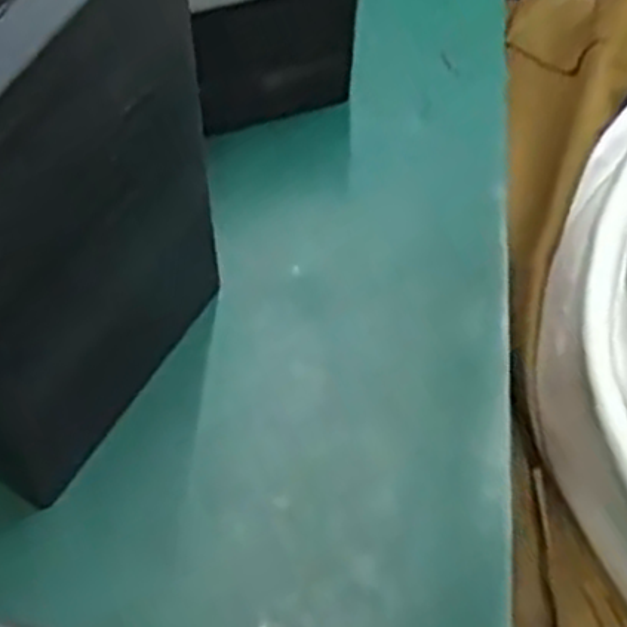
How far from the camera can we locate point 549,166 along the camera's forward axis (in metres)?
0.626

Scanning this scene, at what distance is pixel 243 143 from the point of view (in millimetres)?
471

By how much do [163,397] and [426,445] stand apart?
0.099m

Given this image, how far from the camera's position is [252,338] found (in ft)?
1.412

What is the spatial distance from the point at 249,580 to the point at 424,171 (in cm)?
18.3

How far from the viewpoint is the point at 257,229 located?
454mm

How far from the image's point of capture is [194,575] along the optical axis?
1.298 ft

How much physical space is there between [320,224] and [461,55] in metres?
0.104

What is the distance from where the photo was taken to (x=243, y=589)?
39.7cm

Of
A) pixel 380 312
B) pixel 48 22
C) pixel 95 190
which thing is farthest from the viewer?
pixel 380 312

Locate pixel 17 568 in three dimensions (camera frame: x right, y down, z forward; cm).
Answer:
(-10.3, 8.8, 38.7)

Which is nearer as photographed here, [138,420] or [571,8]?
[138,420]

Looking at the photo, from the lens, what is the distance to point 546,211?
24.01 inches

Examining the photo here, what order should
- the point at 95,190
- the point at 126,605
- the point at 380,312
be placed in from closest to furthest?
the point at 95,190 → the point at 126,605 → the point at 380,312

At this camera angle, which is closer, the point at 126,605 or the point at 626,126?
the point at 126,605

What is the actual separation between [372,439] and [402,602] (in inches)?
2.26

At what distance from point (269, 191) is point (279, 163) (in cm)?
1.5

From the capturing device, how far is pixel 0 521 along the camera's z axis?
39.5 cm

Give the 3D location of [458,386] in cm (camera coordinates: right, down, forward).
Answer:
(5.4, 2.7, 42.6)

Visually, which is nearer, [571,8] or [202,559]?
[202,559]

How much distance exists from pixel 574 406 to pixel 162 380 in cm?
19.4

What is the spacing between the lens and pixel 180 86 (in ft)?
1.031

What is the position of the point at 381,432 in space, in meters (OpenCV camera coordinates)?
(0.025, 0.043, 0.419)
